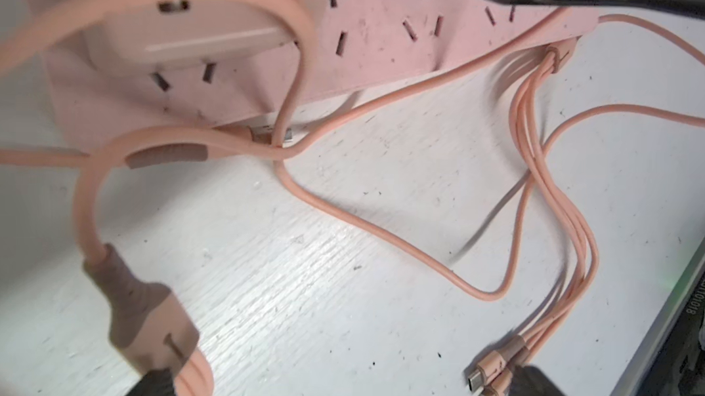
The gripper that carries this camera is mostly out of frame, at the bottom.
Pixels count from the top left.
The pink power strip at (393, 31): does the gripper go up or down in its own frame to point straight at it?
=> The gripper should go up.
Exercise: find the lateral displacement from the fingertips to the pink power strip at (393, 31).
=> Looks like 1.7 cm right.
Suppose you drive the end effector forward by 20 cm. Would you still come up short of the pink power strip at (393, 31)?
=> no
